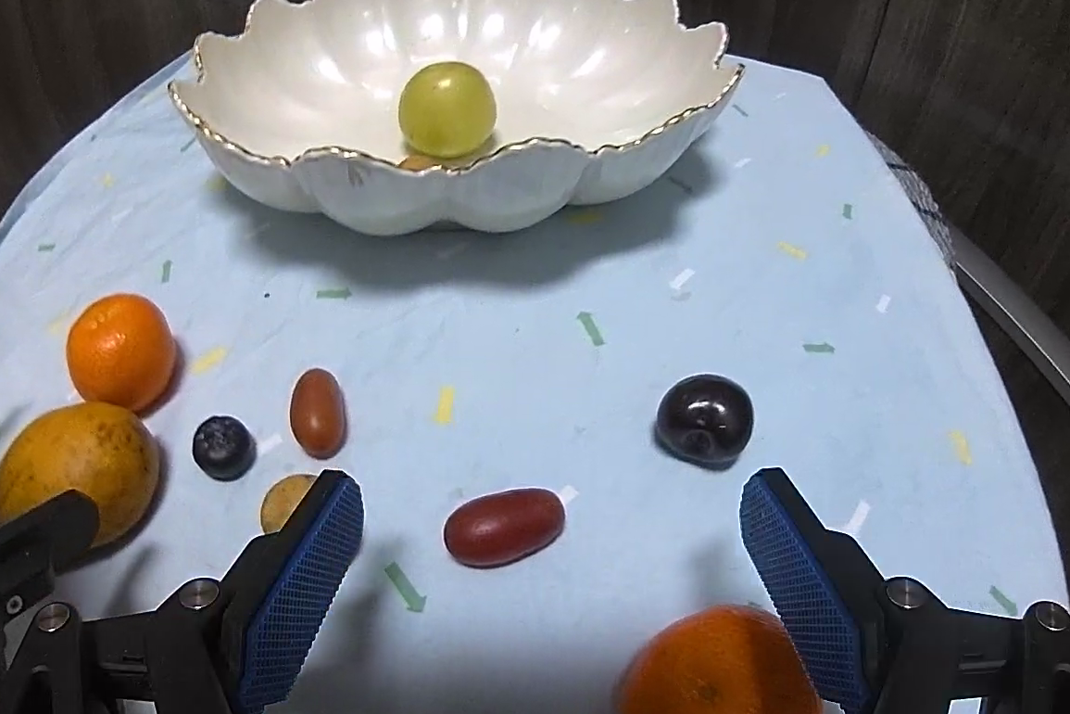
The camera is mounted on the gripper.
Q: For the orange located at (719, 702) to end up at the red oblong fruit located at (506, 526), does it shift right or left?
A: Left.
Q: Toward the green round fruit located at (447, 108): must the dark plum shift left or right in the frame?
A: Left.
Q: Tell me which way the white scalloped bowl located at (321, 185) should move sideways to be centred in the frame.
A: Right.
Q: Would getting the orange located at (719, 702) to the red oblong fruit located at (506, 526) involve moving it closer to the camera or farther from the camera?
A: Farther.
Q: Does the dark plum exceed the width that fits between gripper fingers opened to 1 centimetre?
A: Yes.
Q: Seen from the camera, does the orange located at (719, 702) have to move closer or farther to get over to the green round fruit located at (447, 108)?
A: Farther.
